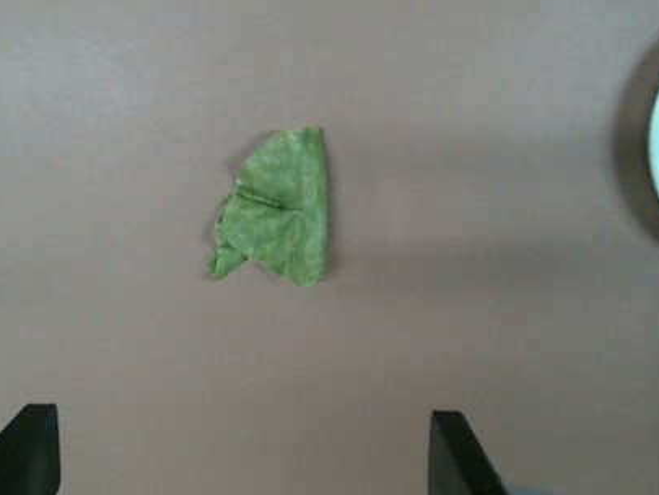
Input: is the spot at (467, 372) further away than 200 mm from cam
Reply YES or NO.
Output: YES.
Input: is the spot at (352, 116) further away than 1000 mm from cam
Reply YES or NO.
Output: NO.
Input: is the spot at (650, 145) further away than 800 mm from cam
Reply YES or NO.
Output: NO.
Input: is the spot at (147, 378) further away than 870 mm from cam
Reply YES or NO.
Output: NO.
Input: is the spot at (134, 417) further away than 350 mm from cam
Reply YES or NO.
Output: YES.
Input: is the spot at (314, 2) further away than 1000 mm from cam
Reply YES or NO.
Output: NO.
